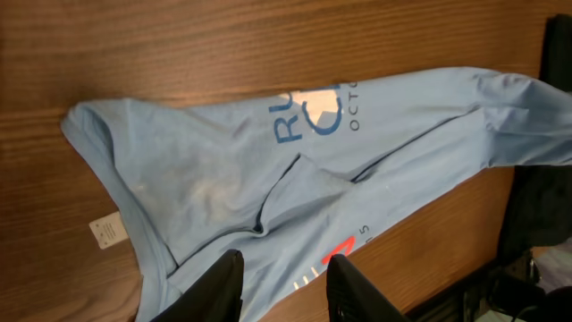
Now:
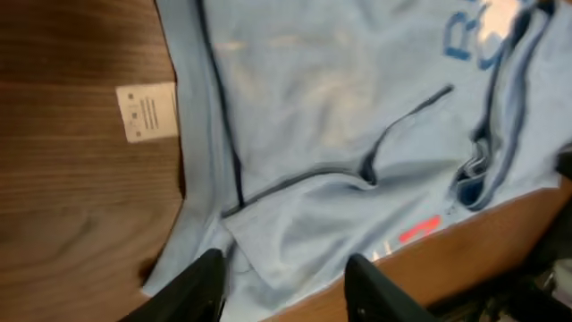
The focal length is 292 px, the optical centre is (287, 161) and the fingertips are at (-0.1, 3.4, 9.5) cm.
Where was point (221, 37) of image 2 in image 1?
[133, 185]
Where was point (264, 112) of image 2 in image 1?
[169, 213]
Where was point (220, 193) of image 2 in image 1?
[161, 264]
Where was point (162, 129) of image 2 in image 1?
[118, 237]
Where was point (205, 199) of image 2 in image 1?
[154, 270]
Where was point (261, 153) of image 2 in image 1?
[175, 235]
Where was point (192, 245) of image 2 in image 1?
[156, 300]
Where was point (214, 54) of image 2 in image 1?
[132, 193]
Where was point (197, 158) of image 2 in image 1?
[142, 247]
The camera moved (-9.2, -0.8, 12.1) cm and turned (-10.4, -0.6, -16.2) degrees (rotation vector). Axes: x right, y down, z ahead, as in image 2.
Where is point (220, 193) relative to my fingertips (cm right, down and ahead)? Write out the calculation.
In image 1: (161, 264)
Lens distortion: small
With the camera's turn undone = (161, 264) rotated by (10.4, 0.6, 16.2) degrees = (153, 171)
Parallax in x = 153 - 220 = -67 px
Pixels from centre = 153 - 287 = -134 px
Depth = (focal length * move right - pixels from centre * move ahead) / parallax = (292 * (-9.2) - (-134) * 12.1) / (-67) = (-2686.4 - (-1621.4)) / (-67) = -1065 / (-67) = 15.9 cm
Right of the camera = (x - centre x) * depth / focal length = (220 - 287) * 15.9 / 292 = -3.6 cm
Down from the camera = (y - centre y) * depth / focal length = (193 - 161) * 15.9 / 292 = 1.7 cm
Offset = (right, down, depth) - fingertips = (-3.6, 1.7, 15.9) - (-0.1, 3.4, 9.5) = (-3.5, -1.7, 6.4) cm
Would the fingertips close on that exact spot? no
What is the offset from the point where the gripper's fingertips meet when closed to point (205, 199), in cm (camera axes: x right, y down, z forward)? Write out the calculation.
In image 1: (154, 270)
Lens distortion: small
With the camera's turn undone = (154, 270) rotated by (10.4, 0.6, 16.2) degrees = (146, 175)
Parallax in x = 146 - 205 = -59 px
Pixels from centre = 146 - 287 = -141 px
Depth = (focal length * move right - pixels from centre * move ahead) / parallax = (292 * (-9.2) - (-141) * 12.1) / (-59) = (-2686.4 - (-1706.1)) / (-59) = -980.3 / (-59) = 16.6 cm
Right of the camera = (x - centre x) * depth / focal length = (205 - 287) * 16.6 / 292 = -4.7 cm
Down from the camera = (y - centre y) * depth / focal length = (199 - 161) * 16.6 / 292 = 2.2 cm
Offset = (right, down, depth) - fingertips = (-4.7, 2.2, 16.6) - (-0.1, 3.4, 9.5) = (-4.6, -1.2, 7.1) cm
Would the fingertips close on that exact spot? no
